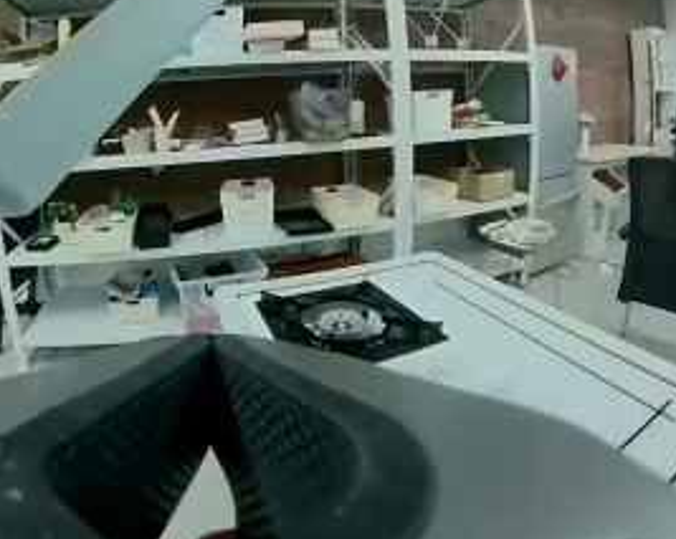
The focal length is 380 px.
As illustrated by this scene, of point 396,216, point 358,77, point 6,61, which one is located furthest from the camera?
point 358,77

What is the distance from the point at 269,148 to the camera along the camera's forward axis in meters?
1.682

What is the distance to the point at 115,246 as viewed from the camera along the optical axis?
149.4cm

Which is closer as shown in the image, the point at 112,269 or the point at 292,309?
the point at 292,309

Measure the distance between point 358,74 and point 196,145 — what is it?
1.310m

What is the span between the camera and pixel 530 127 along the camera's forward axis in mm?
2316

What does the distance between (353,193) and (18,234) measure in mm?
1811

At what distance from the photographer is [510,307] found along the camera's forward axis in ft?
2.681

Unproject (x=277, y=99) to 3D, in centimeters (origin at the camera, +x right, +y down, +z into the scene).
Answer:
(-34.3, -105.2, 223.2)

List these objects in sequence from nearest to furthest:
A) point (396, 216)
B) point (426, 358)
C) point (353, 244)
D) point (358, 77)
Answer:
1. point (426, 358)
2. point (396, 216)
3. point (358, 77)
4. point (353, 244)

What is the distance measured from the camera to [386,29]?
7.693 ft

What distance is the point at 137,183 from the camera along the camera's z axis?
6.727ft

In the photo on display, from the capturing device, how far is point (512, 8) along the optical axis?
2.758m

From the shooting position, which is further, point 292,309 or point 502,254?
point 502,254

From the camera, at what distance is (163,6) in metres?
0.137

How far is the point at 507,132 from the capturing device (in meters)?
2.249

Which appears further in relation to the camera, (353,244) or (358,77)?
(353,244)

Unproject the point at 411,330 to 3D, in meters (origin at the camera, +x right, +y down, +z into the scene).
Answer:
(0.104, 0.086, 0.581)

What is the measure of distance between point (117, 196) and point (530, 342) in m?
1.692

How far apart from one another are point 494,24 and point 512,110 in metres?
0.911

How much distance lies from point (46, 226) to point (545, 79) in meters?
3.307

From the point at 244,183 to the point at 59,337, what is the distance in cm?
129.0

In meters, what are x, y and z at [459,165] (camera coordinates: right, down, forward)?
(0.947, -0.743, 2.940)
